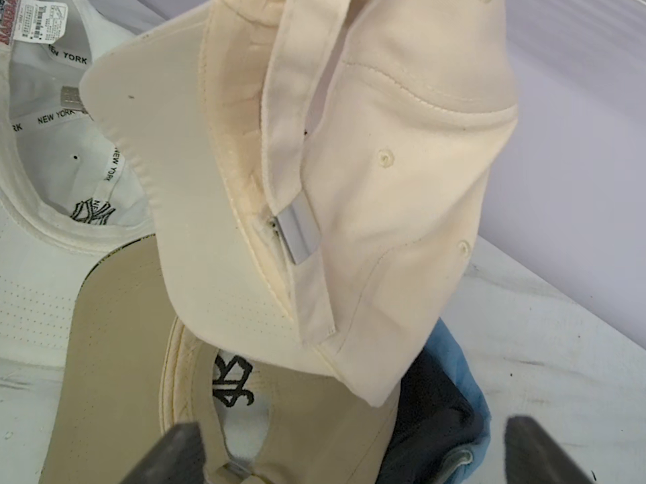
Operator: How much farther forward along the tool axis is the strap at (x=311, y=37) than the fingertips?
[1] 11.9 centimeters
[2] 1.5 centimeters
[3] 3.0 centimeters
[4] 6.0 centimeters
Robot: 4
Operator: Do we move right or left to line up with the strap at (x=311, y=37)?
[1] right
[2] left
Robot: 2
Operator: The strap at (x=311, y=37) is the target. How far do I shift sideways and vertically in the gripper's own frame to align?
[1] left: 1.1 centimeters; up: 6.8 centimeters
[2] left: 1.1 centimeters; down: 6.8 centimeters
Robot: 1
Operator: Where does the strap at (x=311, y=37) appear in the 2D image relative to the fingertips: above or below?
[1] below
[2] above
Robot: 2
